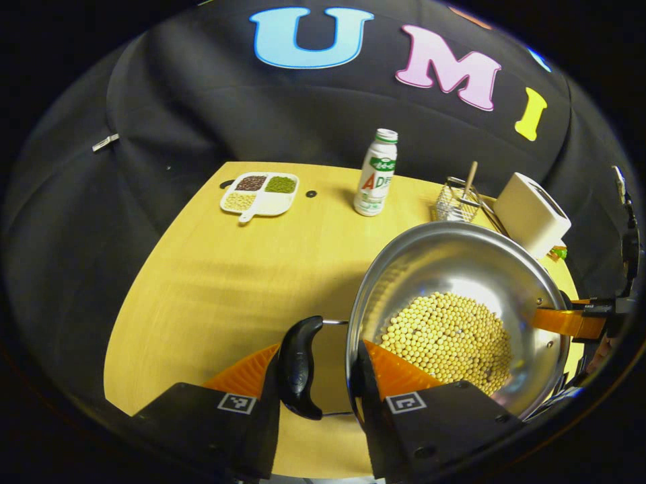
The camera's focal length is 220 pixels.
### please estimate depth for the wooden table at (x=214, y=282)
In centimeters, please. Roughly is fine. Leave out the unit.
30

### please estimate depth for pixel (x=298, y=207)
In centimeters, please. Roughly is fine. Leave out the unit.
45

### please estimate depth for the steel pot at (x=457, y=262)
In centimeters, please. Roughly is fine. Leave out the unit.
22

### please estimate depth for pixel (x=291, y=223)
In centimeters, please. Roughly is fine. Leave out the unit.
41

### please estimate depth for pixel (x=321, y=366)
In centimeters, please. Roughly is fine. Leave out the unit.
22

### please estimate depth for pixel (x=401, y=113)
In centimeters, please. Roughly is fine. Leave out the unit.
49

